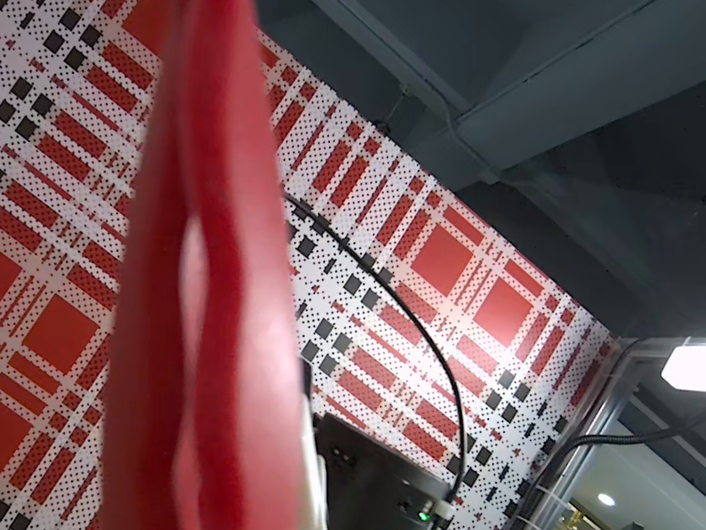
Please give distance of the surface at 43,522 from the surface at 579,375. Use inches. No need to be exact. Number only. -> 29
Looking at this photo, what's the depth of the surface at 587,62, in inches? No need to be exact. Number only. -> 97
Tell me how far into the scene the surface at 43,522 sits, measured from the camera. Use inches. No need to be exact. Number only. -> 23
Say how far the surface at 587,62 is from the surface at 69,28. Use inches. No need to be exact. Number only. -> 84
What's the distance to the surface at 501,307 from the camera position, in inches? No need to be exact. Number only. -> 34
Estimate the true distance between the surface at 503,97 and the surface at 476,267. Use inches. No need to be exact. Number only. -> 84
